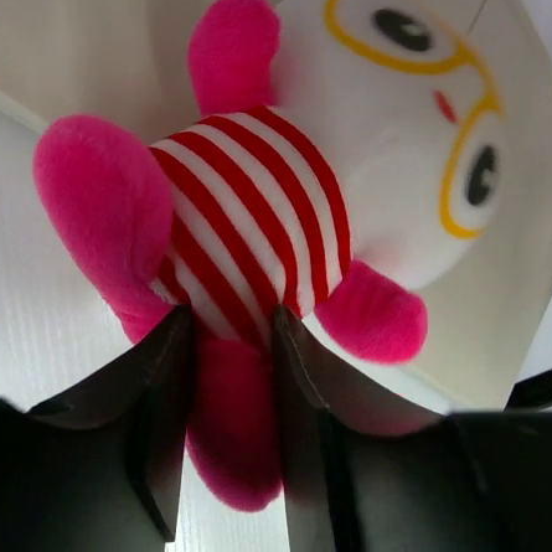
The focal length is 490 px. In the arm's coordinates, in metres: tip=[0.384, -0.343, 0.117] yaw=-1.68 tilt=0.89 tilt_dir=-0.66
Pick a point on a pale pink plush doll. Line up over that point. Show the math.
Pale pink plush doll: at (333, 182)
Spot straight below the gripper: (127, 273)
Offset right in the image: about 0.030 m
Offset up in the image: about 0.041 m
Image right, in the arm's axes = (cos(yaw), sin(yaw)) = (cos(-1.68), sin(-1.68)) = (-0.109, -0.994)
Image up, in the arm's axes = (-sin(yaw), cos(yaw)) = (0.994, -0.109)
Move = offset right * image right + offset up * image up = 0.030 * (-0.109, -0.994) + 0.041 * (0.994, -0.109) = (0.037, -0.034) m
Target = tip + move = (0.384, -0.343) + (0.037, -0.034) = (0.421, -0.377) m
Length of the move = sqrt(0.037^2 + (-0.034)^2) = 0.050 m
Lined up to begin with (within 0.02 m)? 0.050 >= 0.02, so no
